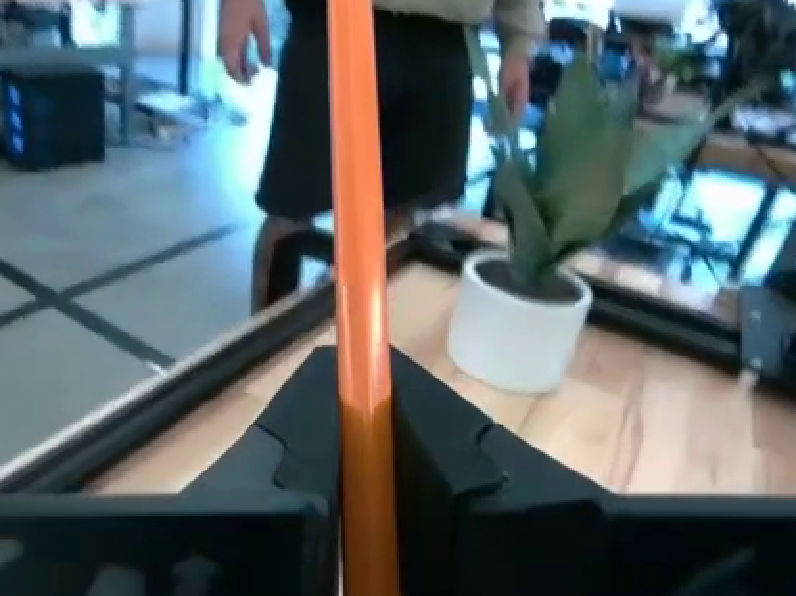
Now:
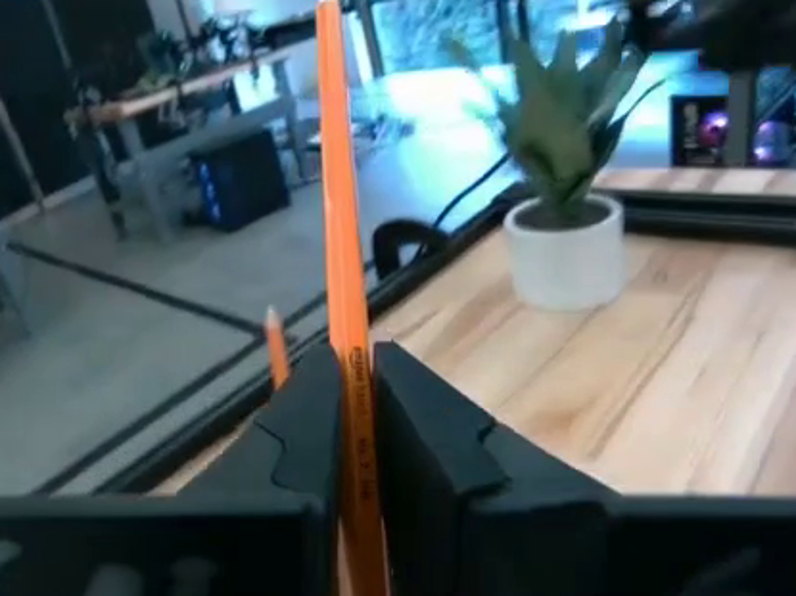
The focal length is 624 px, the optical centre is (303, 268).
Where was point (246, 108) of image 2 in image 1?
[80, 42]
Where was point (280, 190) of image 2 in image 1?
[98, 143]
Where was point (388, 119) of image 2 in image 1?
[222, 103]
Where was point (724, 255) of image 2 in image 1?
[647, 358]
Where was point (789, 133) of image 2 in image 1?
hidden
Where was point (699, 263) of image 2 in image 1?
[626, 361]
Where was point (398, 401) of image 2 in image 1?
on the gripper
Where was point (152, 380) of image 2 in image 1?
out of view
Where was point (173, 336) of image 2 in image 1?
out of view
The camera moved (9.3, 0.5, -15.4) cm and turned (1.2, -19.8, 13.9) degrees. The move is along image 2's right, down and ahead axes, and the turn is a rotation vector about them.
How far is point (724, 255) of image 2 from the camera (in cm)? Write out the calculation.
Match in image 1: (647, 358)
Lens distortion: small
With the camera's turn undone = (647, 358) rotated by (-1.2, 19.8, -13.9) degrees = (1032, 257)
Shift in x = 1032 - 724 = 308 px
Pixels from centre = 1032 - 303 = 729 px
Depth = (focal length · move right - pixels from centre · move ahead) / shift = (624 · 9.3 - 729 · (-15.4)) / 308 = (5803.2 - (-11226.6)) / 308 = 17029.8 / 308 = 55.3 cm
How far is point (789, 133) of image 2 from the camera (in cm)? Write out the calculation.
Match in image 1: hidden, so can't triangulate
Estimated depth ≈ 234.4 cm
